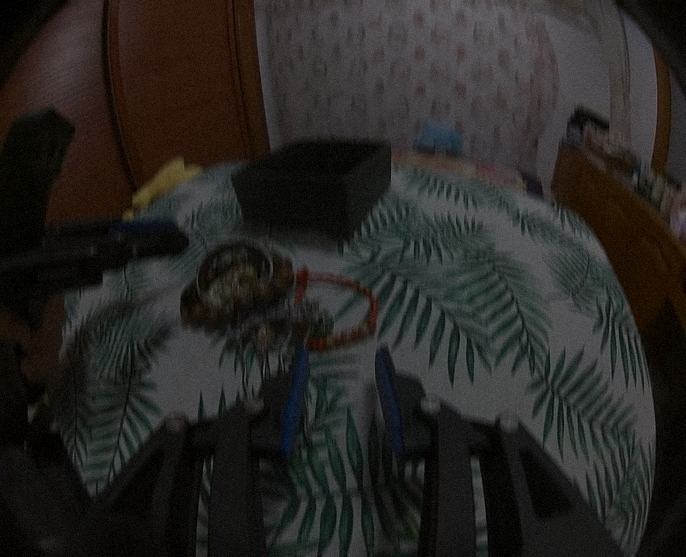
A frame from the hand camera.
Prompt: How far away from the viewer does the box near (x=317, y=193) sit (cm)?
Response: 20.4 centimeters.

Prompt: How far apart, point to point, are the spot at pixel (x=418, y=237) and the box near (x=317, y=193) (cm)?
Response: 9.4 centimeters.

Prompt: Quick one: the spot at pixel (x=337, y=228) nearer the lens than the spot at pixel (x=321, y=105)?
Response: Yes.

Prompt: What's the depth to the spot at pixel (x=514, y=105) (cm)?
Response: 123.8 centimeters.

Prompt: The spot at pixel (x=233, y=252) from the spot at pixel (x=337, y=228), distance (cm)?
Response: 9.1 centimeters.

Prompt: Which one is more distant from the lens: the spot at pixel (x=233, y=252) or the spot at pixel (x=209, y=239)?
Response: The spot at pixel (x=209, y=239).

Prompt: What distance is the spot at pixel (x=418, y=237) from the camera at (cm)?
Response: 22.2 centimeters.

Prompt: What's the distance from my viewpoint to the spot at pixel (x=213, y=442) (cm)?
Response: 6.2 centimeters.

